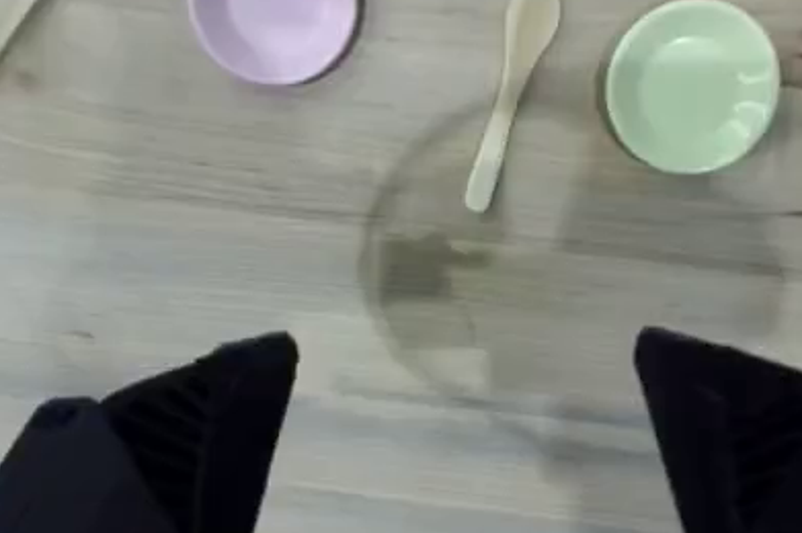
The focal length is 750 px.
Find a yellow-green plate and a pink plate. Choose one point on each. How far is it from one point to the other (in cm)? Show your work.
Yellow-green plate: pixel (690, 80), depth ≈ 35.0 cm
Pink plate: pixel (275, 5), depth ≈ 35.1 cm
Difference across the image ≈ 19.7 cm
Depth difference = 35.1 − 35.0 = 0.1 cm
Distance = √(difference across the image² + depth difference²) = √(19.7² + 0.1²) = 19.7 cm
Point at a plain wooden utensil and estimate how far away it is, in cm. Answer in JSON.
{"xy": [507, 91], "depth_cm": 35.8}
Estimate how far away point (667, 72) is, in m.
0.35
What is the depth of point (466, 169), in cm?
36.8
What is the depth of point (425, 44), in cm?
35.7
